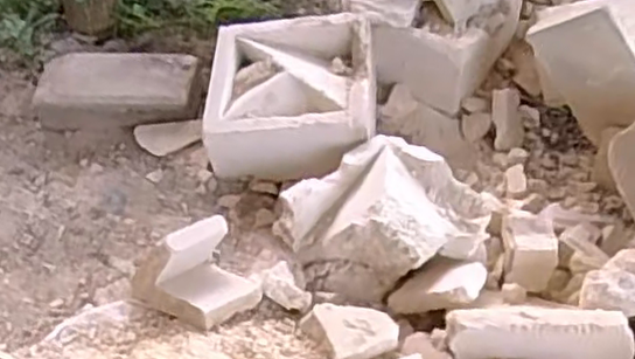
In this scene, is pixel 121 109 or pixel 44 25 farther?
pixel 44 25

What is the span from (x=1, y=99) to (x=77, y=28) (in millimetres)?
172

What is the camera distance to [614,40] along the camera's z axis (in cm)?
88.1

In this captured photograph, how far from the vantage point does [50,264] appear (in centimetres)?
90.5

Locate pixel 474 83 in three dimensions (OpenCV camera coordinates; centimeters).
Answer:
(21.3, -13.0, 106.3)

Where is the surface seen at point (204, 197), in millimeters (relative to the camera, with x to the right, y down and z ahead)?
(-141, 22, 967)

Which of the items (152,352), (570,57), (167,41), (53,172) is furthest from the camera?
(167,41)

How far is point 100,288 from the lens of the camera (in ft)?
2.805

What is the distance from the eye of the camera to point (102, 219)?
0.951 meters

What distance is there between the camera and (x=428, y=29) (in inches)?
41.47

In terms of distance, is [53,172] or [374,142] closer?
[374,142]

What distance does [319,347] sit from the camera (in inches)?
30.90

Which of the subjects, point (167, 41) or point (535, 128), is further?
point (167, 41)

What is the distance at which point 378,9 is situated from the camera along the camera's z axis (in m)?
1.043

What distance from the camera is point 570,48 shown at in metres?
0.910

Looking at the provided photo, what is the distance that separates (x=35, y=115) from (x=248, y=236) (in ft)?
1.262

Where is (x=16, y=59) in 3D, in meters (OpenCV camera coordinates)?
(-0.460, -0.184, 1.181)

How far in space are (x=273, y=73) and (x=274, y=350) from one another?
1.236 feet

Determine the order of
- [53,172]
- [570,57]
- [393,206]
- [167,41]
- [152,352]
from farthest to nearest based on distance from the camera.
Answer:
1. [167,41]
2. [53,172]
3. [570,57]
4. [393,206]
5. [152,352]

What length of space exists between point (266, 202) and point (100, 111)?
27.0 centimetres

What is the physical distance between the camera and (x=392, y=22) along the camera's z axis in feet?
3.371

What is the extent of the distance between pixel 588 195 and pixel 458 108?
0.205 metres

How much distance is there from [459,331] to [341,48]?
43.1 cm
